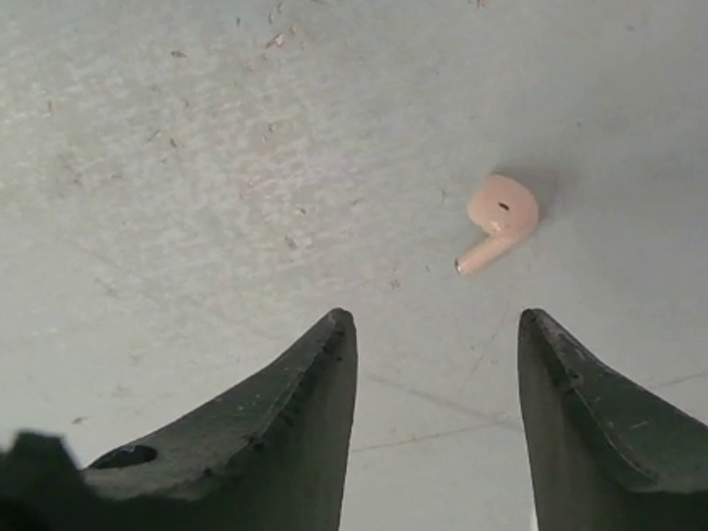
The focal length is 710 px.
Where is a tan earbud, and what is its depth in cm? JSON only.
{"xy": [505, 211], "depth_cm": 18.5}
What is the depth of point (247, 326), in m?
0.224
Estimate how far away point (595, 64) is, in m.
0.172
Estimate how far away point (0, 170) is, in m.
0.218
